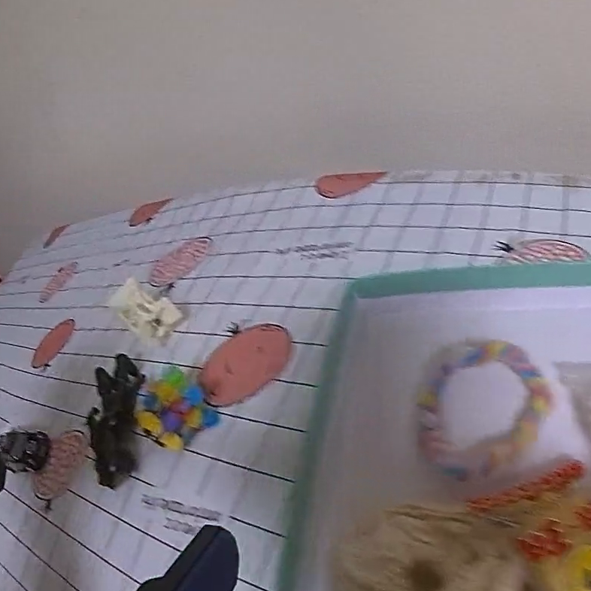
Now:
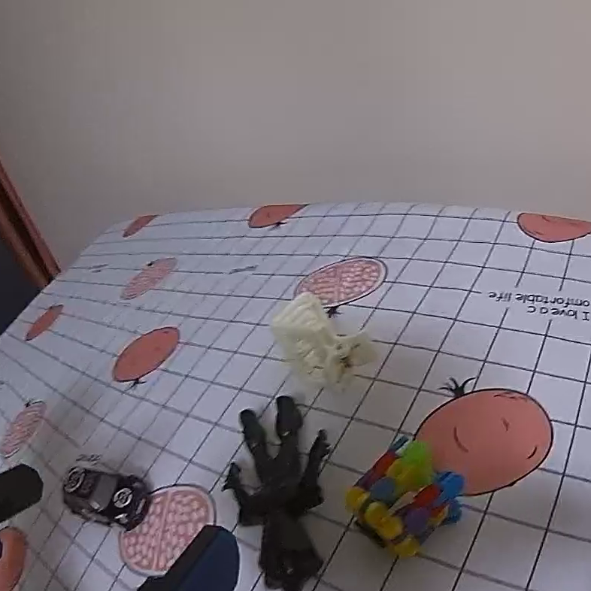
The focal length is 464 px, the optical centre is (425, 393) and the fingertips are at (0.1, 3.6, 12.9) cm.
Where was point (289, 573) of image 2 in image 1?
[112, 471]
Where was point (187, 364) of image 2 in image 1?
[78, 345]
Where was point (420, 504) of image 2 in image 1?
[171, 409]
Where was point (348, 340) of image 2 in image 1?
[156, 306]
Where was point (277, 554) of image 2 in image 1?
[105, 460]
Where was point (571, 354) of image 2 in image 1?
[322, 288]
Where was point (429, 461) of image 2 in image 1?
[186, 381]
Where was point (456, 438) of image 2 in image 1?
[226, 366]
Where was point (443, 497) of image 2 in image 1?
[187, 404]
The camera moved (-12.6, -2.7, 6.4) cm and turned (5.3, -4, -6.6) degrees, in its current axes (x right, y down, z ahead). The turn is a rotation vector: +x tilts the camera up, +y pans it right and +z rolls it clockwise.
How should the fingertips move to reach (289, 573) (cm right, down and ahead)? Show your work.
In image 1: (112, 471)
Lens distortion: too large to triangulate
Estimated depth: about 17.7 cm
Right of the camera: about -5.7 cm
Down from the camera: about 7.5 cm
Offset = (right, down, depth) - fingertips = (-5.7, 7.5, 17.7) - (0.1, 3.6, 12.9) = (-5.8, 3.9, 4.8) cm
Would closing now pinch that exact spot? no
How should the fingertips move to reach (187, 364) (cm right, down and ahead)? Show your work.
In image 1: (78, 345)
Lens distortion: too large to triangulate
Estimated depth: about 31.4 cm
Right of the camera: about -17.9 cm
Down from the camera: about -2.2 cm
Offset = (right, down, depth) - fingertips = (-17.9, -2.2, 31.4) - (0.1, 3.6, 12.9) = (-18.0, -5.8, 18.5) cm
Would closing now pinch that exact spot? no
